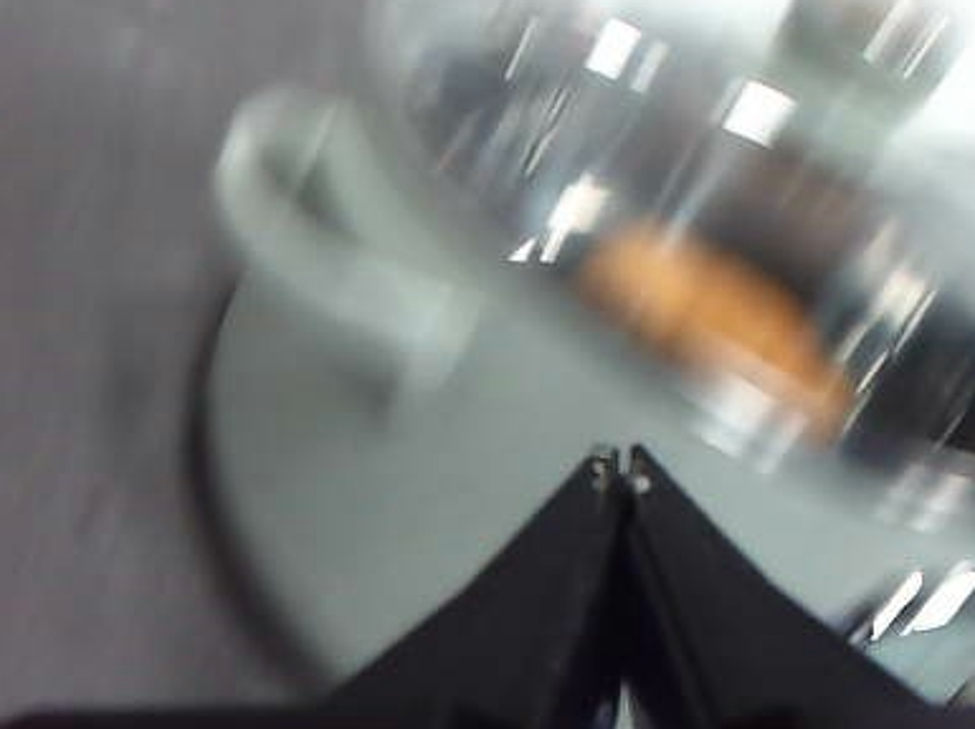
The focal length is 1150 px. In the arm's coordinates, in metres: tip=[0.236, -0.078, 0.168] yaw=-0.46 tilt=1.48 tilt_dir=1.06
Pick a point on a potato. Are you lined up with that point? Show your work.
Potato: pixel (707, 307)
Spot straight below the gripper: below the picture
Error right in the picture ≈ 0.068 m
Error up in the picture ≈ 0.214 m
Picture right, in the arm's axes = (cos(yaw), sin(yaw)) = (cos(-0.46), sin(-0.46)) = (0.896, -0.444)
Picture up, in the arm's axes = (-sin(yaw), cos(yaw)) = (0.444, 0.896)
Move = error right × picture right + error up × picture up = 0.068 × (0.896, -0.444) + 0.214 × (0.444, 0.896) = (0.156, 0.162) m
New position = tip + move = (0.236, -0.078) + (0.156, 0.162) = (0.392, 0.084) m
Length of the move = √(0.156² + 0.162²) = 0.225 m
Lined up (within 0.02 m)? 0.225 ≥ 0.02, so no
